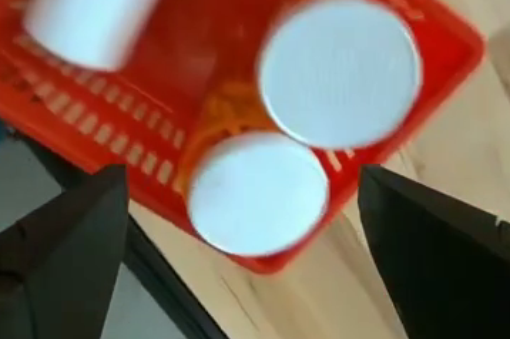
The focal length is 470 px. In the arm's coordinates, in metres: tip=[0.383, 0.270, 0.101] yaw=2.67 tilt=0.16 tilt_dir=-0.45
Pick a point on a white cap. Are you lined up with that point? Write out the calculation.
White cap: at (259, 180)
Where the gripper would land: (259, 121)
Offset right in the image ≈ 0.001 m
Offset up in the image ≈ -0.018 m
Image right, in the arm's axes = (cos(yaw), sin(yaw)) = (cos(2.67), sin(2.67)) = (-0.891, 0.454)
Image up, in the arm's axes = (-sin(yaw), cos(yaw)) = (-0.454, -0.891)
Move = offset right × image right + offset up × image up = 0.001 × (-0.891, 0.454) + (-0.018) × (-0.454, -0.891) = (0.007, 0.016) m
New position = tip + move = (0.383, 0.270) + (0.007, 0.016) = (0.390, 0.286) m
Length of the move = √(0.007² + 0.016²) = 0.017 m
Lined up (within 0.02 m)? 0.017 < 0.02, so yes
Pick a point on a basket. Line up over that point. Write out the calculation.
Basket: at (107, 108)
Where the gripper would land: (259, 121)
Offset right in the image ≈ -0.063 m
Offset up in the image ≈ -0.015 m, ignoring height (the point only appears above the landing spot because of the viewpoint)
Image right, in the arm's axes = (cos(yaw), sin(yaw)) = (cos(2.67), sin(2.67)) = (-0.891, 0.454)
Image up, in the arm's axes = (-sin(yaw), cos(yaw)) = (-0.454, -0.891)
Move = offset right × image right + offset up × image up = -0.063 × (-0.891, 0.454) + (-0.015) × (-0.454, -0.891) = (0.063, -0.015) m
New position = tip + move = (0.383, 0.270) + (0.063, -0.015) = (0.446, 0.255) m
Length of the move = √(0.063² + (-0.015)²) = 0.065 m
Lined up before the move (within 0.02 m)? 0.065 ≥ 0.02, so no
